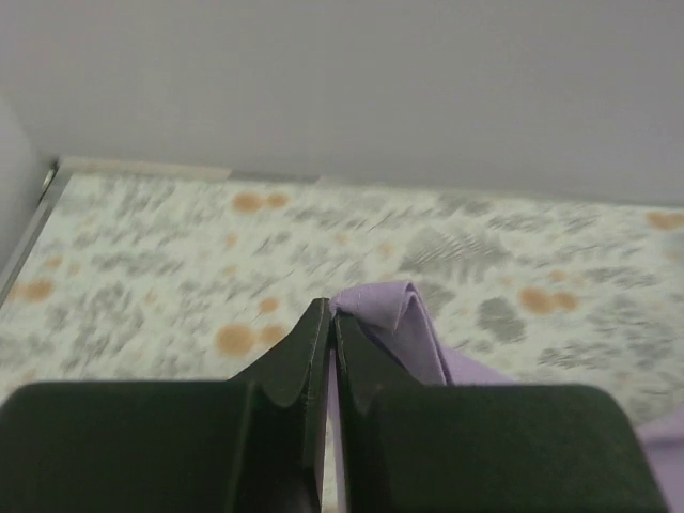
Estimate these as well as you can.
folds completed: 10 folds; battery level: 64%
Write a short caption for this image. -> A gripper pinches lilac cloth over a leaf-patterned surface.
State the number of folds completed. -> 10 folds have been completed.
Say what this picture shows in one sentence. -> A dark gripper holds a piece of light purple cloth above a pale surface patterned with grey leaf-like shapes and orange spots.
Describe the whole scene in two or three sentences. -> Two dark gripper fingers meet at the bottom of the view, with a fold of lilac fabric between their tips. Behind them is a pale surface printed with grey leaf-like shapes and orange blotches. A plain grey wall-like surface fills the top of the picture.
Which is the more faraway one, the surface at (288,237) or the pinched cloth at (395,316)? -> the surface at (288,237)
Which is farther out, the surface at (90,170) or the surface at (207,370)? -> the surface at (90,170)
